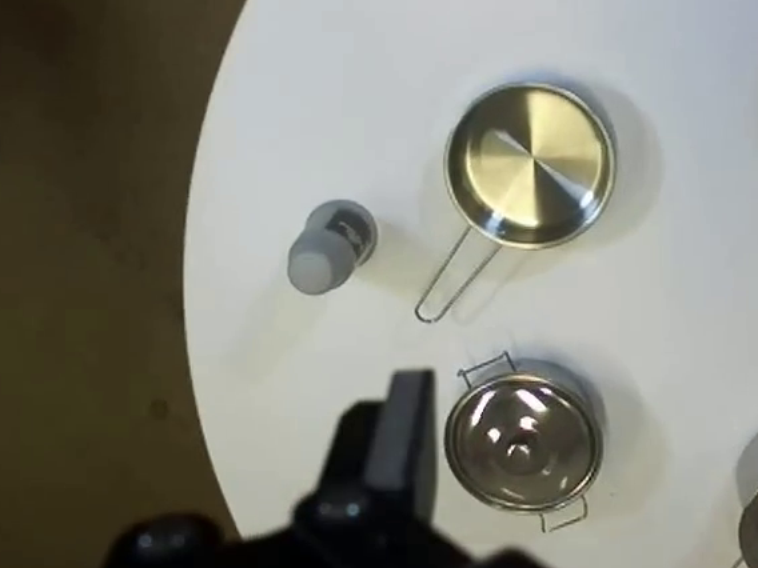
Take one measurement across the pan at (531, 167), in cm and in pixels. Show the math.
Real size ≈ 8.6 cm
Opposite edges: (450, 196), (591, 225)
Size in pixels = √((591 − 450)² + (225 − 196)²) = 144 px
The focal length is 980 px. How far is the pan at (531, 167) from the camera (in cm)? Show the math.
Distance from the camera = focal length × real size / size in pixels = 980 × 8.6 / 144 = 58.5 cm
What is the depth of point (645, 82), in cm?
56.0
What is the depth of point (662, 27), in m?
0.547
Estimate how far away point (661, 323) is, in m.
0.613
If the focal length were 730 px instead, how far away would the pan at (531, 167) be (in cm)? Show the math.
Distance from the camera = focal length × real size / size in pixels = 730 × 8.6 / 144 = 43.6 cm
